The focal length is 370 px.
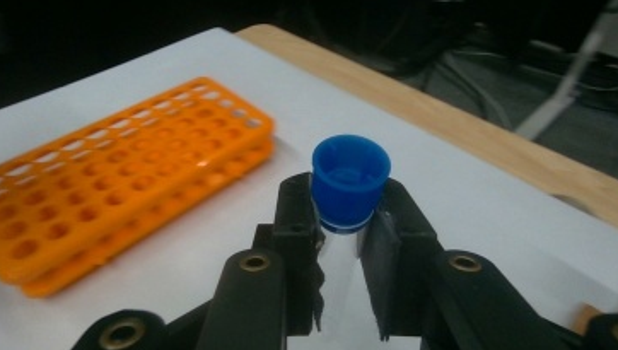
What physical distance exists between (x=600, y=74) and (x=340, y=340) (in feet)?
6.64

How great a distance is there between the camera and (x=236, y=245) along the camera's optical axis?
1.025 feet

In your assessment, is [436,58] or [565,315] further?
[436,58]

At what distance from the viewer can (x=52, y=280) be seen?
0.861 feet

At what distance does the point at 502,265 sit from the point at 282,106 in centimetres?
29.1

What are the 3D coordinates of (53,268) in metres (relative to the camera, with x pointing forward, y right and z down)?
(0.266, -0.188, 0.069)

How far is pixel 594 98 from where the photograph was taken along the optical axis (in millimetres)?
1582

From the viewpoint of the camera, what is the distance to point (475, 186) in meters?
0.36

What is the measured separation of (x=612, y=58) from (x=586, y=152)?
2.200 ft

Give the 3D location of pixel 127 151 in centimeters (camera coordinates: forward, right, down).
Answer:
(32.2, -16.0, -2.1)

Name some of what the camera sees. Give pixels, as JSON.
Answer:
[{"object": "clear blue-capped test tube", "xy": [350, 181]}]

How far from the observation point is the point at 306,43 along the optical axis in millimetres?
619

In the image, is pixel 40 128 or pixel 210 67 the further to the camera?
pixel 210 67

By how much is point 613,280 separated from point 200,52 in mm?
549

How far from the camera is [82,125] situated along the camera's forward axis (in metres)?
0.43

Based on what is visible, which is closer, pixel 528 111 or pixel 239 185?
pixel 239 185

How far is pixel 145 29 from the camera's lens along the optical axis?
1073mm

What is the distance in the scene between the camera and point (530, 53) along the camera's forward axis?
1.86m
